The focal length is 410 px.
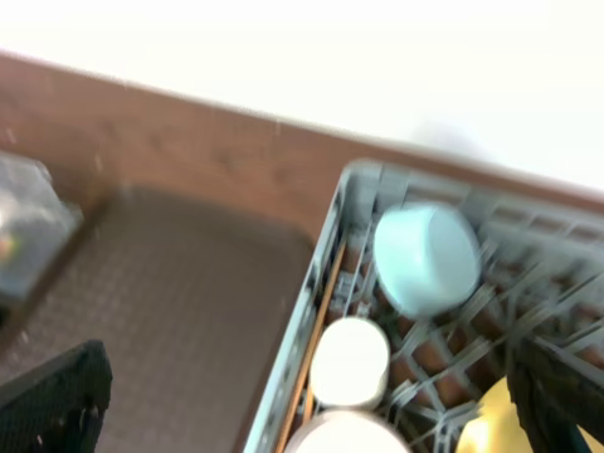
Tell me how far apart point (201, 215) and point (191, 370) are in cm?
19.4

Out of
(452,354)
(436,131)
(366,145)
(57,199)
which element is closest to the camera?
(452,354)

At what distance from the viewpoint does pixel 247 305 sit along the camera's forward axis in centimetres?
46.8

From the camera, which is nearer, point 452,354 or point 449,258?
point 449,258

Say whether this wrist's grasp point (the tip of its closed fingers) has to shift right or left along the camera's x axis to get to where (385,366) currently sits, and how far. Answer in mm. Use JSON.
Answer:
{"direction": "right", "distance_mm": 67}

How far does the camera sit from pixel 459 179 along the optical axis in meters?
0.563

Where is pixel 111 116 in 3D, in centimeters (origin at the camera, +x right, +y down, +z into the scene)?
(-29.9, -17.2, 63.7)

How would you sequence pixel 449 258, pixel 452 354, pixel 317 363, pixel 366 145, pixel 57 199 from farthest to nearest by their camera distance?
pixel 366 145, pixel 57 199, pixel 452 354, pixel 449 258, pixel 317 363

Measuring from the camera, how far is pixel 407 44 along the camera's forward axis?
467mm

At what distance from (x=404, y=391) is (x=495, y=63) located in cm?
36.0

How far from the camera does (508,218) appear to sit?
437 millimetres

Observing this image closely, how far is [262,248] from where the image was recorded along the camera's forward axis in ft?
1.656

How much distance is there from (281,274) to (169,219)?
16.7cm

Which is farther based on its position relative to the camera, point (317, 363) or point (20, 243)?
point (20, 243)

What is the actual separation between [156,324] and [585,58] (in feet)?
1.756

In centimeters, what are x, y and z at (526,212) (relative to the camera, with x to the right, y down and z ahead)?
(23.2, -1.5, 41.8)

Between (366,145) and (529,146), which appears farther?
(366,145)

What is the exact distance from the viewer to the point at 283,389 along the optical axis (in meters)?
0.359

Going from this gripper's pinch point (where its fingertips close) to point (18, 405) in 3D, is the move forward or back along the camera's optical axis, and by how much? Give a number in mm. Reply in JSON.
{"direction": "back", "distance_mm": 27}

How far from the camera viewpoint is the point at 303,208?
54.0 centimetres

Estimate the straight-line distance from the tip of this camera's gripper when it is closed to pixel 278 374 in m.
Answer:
0.255

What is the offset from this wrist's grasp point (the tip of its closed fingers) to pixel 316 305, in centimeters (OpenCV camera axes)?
(1.5, 4.6, 32.5)

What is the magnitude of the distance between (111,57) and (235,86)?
0.722 ft

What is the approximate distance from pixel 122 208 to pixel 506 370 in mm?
493

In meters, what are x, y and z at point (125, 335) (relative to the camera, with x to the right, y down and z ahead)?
(-0.195, 0.120, 0.450)

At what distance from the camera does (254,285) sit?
1.575 feet

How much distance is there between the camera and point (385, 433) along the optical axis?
1.025ft
